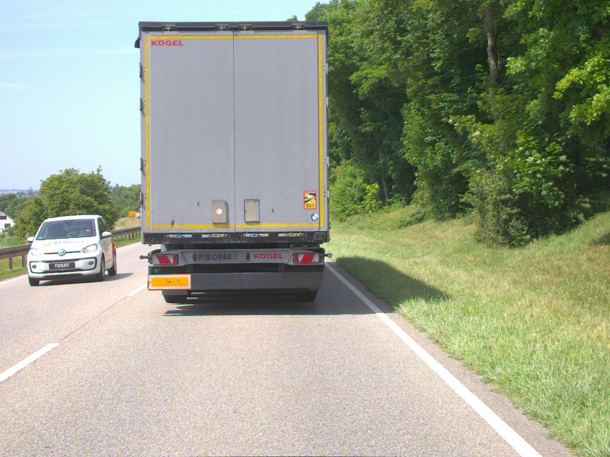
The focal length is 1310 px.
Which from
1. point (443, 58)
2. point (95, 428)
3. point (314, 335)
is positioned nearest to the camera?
point (95, 428)

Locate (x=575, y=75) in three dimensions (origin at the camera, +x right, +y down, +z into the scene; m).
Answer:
(5.86, -3.29, 28.37)

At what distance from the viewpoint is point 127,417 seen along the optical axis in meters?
9.36

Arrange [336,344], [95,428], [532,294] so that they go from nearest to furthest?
[95,428]
[336,344]
[532,294]

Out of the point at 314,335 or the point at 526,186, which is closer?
the point at 314,335

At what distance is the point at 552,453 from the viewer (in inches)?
321

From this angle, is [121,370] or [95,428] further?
[121,370]

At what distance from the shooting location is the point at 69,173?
70454 mm

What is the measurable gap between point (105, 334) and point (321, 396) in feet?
18.5

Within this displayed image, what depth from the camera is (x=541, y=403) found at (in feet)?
31.2

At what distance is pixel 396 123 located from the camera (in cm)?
7574

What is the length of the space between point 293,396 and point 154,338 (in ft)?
16.2

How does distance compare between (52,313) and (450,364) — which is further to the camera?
(52,313)

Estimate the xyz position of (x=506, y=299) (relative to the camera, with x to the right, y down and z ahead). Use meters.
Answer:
(3.18, 1.11, 20.69)

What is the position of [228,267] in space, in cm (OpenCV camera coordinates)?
(-107, 53, 1815)

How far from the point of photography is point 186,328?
16.1m

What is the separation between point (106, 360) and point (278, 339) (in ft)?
8.47

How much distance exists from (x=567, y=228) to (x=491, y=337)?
23.0 meters

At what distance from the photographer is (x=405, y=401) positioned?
33.5 feet

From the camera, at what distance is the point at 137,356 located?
13.3m

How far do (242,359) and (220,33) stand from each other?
5.58m

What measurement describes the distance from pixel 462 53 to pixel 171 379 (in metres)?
37.1

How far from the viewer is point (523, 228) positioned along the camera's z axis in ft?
118
